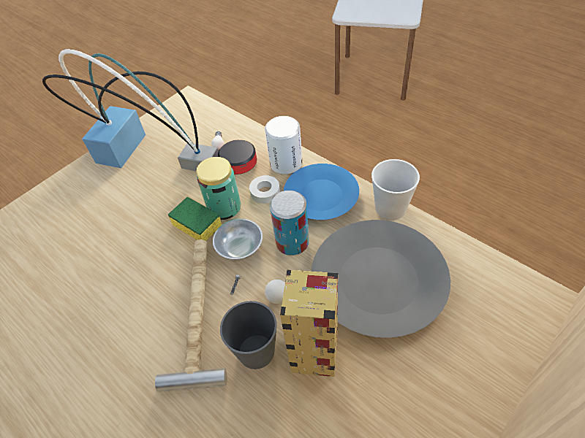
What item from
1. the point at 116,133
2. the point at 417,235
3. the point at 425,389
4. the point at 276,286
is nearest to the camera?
the point at 425,389

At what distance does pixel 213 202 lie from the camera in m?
0.924

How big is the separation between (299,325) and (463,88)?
244.9 cm

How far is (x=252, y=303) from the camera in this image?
0.740m

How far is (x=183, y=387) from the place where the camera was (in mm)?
742

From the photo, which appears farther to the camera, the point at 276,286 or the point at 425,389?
the point at 276,286

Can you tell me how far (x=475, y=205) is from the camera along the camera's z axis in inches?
84.57

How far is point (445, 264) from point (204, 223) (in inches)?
18.25

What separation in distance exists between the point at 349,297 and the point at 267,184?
1.055 feet

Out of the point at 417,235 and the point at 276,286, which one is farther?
the point at 417,235

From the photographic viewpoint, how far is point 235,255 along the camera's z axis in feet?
2.985

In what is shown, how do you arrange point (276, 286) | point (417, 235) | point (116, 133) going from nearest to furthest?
1. point (276, 286)
2. point (417, 235)
3. point (116, 133)

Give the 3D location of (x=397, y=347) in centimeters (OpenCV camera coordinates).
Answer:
(17.4, 21.3, 77.6)

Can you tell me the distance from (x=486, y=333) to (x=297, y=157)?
20.00 inches

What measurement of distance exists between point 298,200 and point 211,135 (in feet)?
1.352

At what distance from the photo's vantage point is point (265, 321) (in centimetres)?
76.4

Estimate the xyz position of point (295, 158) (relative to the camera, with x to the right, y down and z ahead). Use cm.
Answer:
(0.7, -13.1, 101.2)

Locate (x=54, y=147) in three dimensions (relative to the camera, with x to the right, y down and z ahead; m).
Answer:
(-1.329, -0.402, 2.611)

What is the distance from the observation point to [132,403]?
74.8 centimetres

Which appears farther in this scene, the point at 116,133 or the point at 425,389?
the point at 116,133

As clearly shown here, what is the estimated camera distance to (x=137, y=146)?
1.131 m

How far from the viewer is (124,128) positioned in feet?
3.516

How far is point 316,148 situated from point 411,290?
5.574 feet
